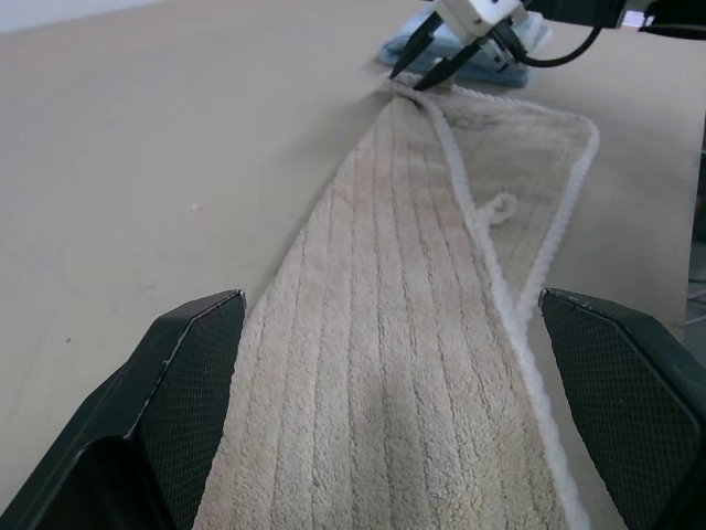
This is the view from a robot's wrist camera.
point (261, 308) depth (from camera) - 0.187 meters
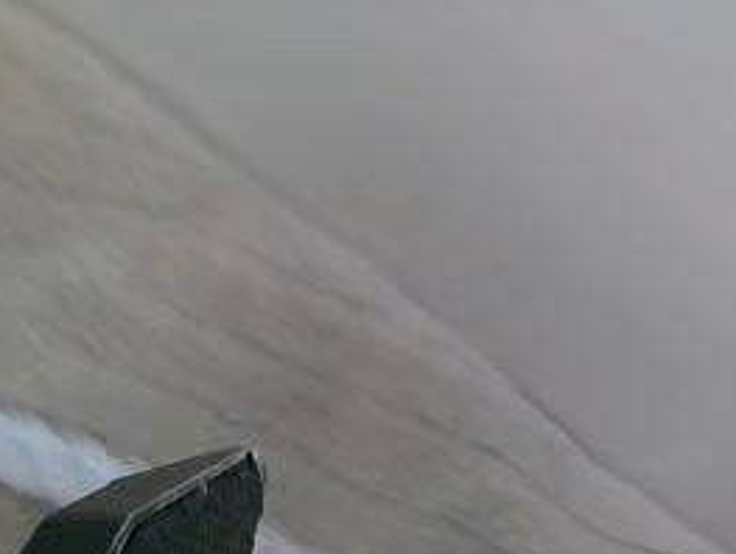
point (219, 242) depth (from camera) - 0.182 meters
